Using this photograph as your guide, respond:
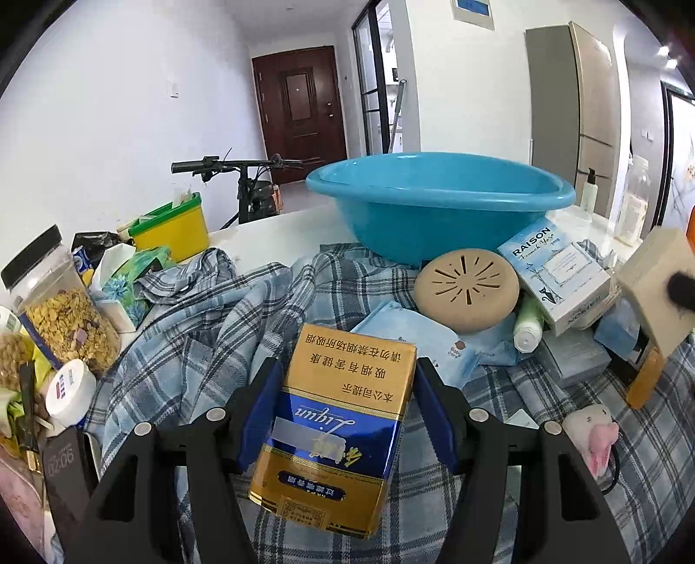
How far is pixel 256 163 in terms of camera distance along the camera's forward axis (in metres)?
0.795

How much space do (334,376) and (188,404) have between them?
0.425ft

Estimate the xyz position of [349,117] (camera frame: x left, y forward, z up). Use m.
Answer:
(-0.044, 3.105, 2.415)

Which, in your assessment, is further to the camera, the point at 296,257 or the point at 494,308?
the point at 296,257

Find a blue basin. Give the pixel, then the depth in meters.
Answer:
(435, 200), 0.181 meters

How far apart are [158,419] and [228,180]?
196.3cm

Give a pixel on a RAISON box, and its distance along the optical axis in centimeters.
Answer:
(560,273), 14.4 centimeters

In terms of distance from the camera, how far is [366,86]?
7.416 ft

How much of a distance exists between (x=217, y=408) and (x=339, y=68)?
426.3 cm

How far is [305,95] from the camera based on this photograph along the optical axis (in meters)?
3.067

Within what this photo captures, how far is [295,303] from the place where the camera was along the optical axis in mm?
186

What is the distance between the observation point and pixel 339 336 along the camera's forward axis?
118 mm

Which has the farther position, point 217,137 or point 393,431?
point 217,137

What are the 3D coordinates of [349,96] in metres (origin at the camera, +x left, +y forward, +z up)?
(-0.030, 2.845, 2.614)

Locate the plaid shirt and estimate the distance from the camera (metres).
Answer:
[209,329], 0.206 metres

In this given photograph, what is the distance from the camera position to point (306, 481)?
0.085 meters

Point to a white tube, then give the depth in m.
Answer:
(527, 325), 0.145 m

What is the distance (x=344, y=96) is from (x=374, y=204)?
388.7 cm

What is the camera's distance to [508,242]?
19.1cm

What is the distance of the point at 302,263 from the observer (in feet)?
0.732

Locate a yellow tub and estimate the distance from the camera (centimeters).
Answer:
(174,225), 34.8 centimeters

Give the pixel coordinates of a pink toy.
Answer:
[597,434]

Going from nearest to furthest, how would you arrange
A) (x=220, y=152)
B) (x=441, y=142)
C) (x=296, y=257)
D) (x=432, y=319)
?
(x=432, y=319) < (x=296, y=257) < (x=441, y=142) < (x=220, y=152)
